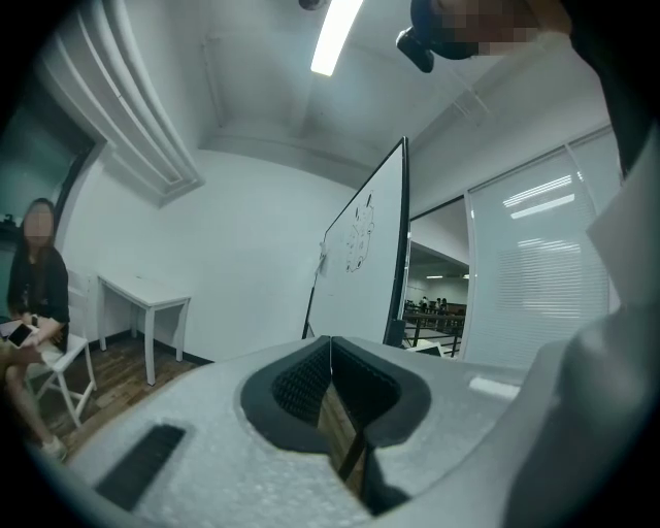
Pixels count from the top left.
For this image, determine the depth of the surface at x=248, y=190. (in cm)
162.2 centimetres from the camera.
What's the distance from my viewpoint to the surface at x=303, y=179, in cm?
Around 183.3 centimetres.
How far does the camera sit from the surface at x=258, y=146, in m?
Close to 1.800 metres.
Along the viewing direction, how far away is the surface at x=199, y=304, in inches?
Its depth is about 53.1 inches.
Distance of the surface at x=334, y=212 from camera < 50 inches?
no
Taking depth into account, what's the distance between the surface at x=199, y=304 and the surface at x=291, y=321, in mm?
Around 1026 millimetres, point to point.
